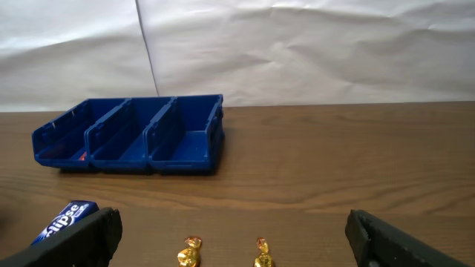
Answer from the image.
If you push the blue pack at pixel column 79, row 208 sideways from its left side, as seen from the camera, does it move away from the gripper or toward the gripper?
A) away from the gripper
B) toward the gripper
B
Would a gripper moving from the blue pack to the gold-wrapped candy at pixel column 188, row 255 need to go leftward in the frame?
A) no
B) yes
A
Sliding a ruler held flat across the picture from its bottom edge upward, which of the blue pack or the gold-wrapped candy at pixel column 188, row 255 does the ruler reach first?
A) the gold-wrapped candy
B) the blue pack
A
